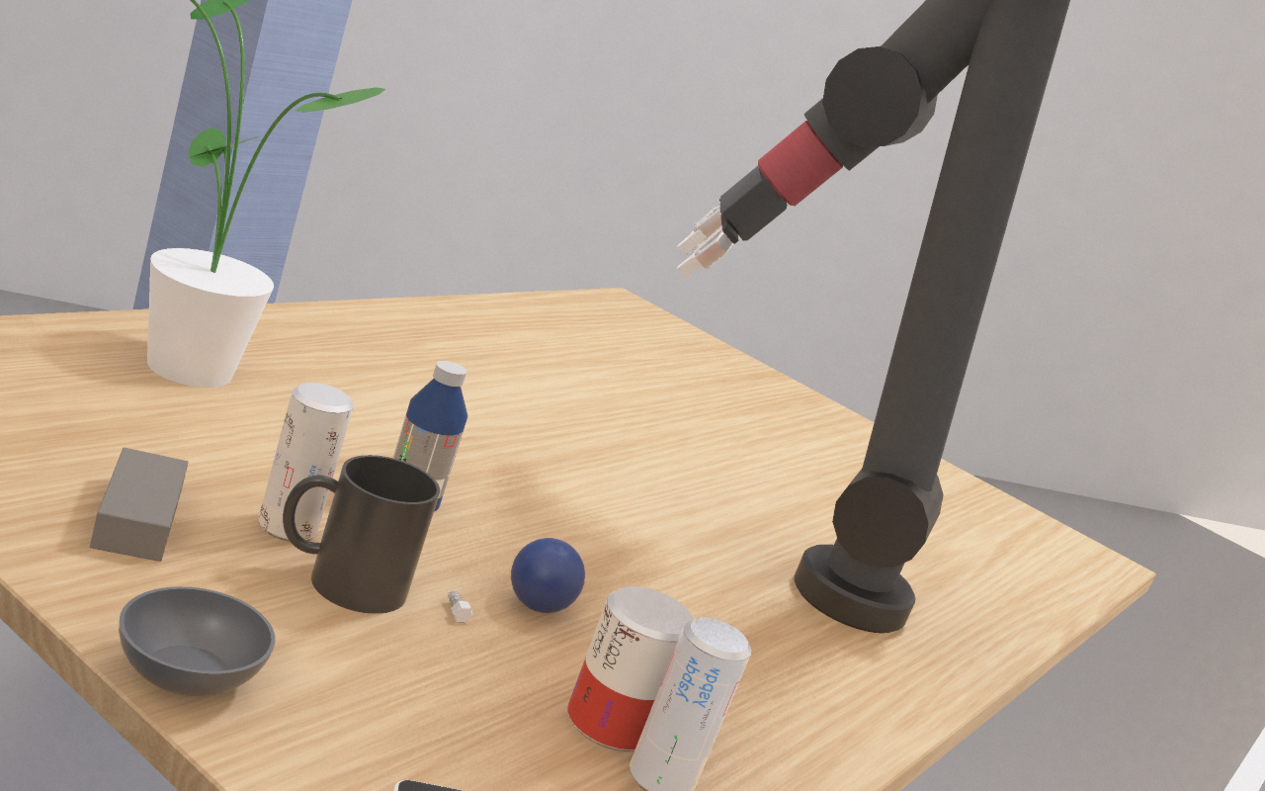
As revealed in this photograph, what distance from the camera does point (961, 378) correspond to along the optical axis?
4.476 ft

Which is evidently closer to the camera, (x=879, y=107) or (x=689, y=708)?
(x=689, y=708)

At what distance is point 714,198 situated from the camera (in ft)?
13.012

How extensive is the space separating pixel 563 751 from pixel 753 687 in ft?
0.809

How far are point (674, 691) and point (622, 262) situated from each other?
9.920 ft

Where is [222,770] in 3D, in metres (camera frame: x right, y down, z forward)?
(-0.269, 0.246, 0.895)

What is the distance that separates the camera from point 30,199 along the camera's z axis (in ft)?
11.121

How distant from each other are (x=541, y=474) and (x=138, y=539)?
0.513 m

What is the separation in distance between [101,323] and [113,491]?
0.443 meters

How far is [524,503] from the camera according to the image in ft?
4.668

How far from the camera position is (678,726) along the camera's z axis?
3.285 ft

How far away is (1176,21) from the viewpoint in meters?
4.197

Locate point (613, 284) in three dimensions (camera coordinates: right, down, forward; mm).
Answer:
(-56, -325, 3982)

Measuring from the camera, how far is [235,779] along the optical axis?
0.891 metres

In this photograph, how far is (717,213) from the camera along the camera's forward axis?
4.793 feet

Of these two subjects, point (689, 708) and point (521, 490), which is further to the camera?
point (521, 490)

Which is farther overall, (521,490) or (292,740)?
(521,490)

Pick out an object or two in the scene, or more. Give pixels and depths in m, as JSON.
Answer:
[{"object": "box", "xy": [139, 504], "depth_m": 1.103}, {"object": "mug", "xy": [368, 532], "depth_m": 1.101}]
